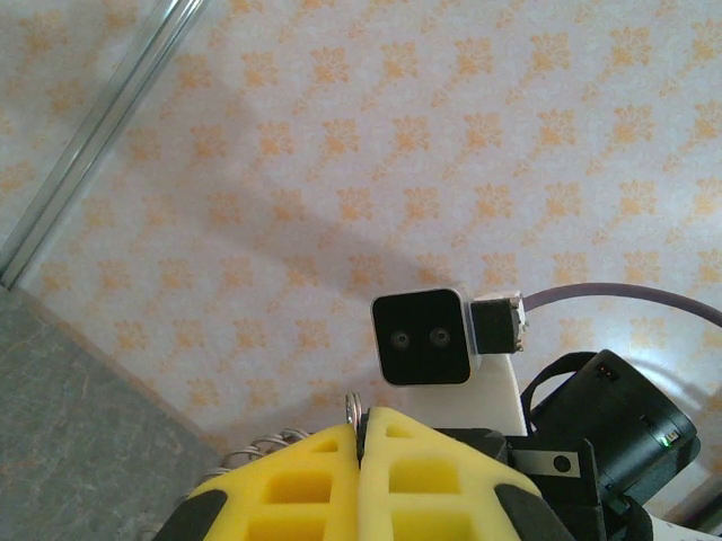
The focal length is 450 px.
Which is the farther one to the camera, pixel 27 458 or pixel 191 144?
pixel 191 144

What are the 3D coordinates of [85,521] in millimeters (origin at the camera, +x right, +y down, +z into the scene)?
(-274, 253, 445)

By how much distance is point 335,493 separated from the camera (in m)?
0.07

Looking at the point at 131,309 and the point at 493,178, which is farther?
the point at 131,309

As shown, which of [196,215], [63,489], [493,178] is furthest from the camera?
[196,215]

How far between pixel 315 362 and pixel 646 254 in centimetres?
48.7

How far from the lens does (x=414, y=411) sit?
206 mm

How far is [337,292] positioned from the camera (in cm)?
64.2

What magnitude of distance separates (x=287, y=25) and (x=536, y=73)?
33.3 centimetres

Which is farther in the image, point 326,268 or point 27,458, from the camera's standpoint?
point 326,268

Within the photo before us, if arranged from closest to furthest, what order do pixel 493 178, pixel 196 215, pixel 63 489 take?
pixel 63 489 → pixel 493 178 → pixel 196 215

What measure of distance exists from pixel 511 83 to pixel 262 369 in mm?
531

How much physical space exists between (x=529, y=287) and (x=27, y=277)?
0.75 meters

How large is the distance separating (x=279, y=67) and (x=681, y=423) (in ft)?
1.90

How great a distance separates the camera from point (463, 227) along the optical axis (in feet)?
2.01

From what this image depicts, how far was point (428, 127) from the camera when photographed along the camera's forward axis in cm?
59.4

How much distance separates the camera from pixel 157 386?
27.12 inches

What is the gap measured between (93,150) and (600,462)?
0.68 m

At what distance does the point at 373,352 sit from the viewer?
2.140 feet

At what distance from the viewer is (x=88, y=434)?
52.7 cm

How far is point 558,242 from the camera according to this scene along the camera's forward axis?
1.987 ft

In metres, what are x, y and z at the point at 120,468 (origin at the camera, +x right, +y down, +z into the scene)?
(-0.279, 0.233, 0.520)

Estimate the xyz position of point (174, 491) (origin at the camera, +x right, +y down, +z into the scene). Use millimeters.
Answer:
(-224, 273, 544)
